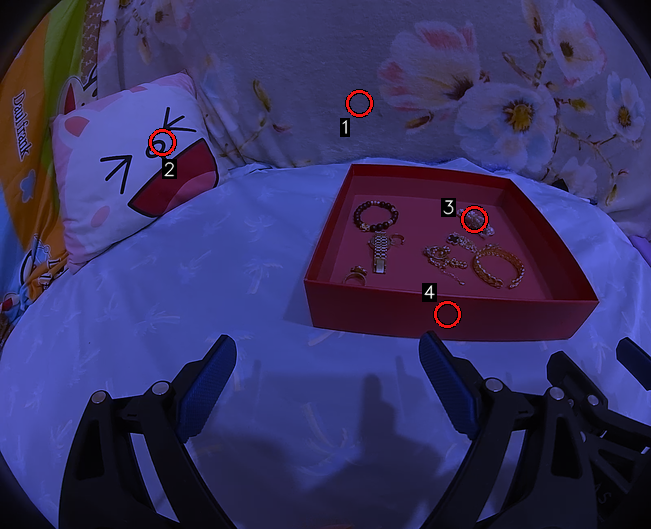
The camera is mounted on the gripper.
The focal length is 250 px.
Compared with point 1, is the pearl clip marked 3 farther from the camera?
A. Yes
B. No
B. No
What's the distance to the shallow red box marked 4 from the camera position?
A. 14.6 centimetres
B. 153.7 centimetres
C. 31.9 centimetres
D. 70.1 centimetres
A. 14.6 centimetres
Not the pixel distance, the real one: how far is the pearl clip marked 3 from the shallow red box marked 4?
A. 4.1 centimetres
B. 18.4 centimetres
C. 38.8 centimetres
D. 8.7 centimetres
B. 18.4 centimetres
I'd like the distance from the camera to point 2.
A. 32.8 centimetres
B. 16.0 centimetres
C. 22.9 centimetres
A. 32.8 centimetres
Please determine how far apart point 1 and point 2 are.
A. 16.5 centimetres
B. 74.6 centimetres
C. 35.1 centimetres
C. 35.1 centimetres
